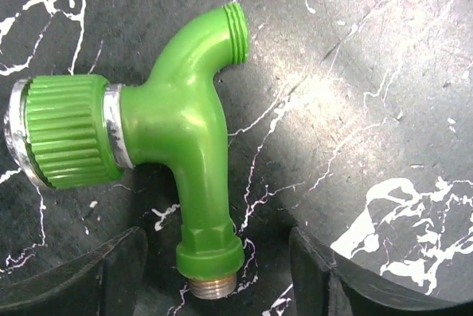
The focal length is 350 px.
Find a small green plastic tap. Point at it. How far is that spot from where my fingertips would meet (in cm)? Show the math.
Where the fingertips would meet: pixel (214, 236), depth ≈ 14.9 cm
Small green plastic tap: pixel (87, 127), depth ≈ 10.7 cm
Forward = object depth - fingertip depth = 10.7 - 14.9 = -4.2 cm
Right of the fingertips ≈ -3.7 cm
Down from the fingertips ≈ -3.9 cm
Total distance = √(forward² + right² + down²) = √((-4.2)² + (-3.7)² + (-3.9)²) = 6.8 cm
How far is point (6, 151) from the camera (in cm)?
14.4
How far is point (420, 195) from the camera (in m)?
0.147
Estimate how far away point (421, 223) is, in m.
0.150
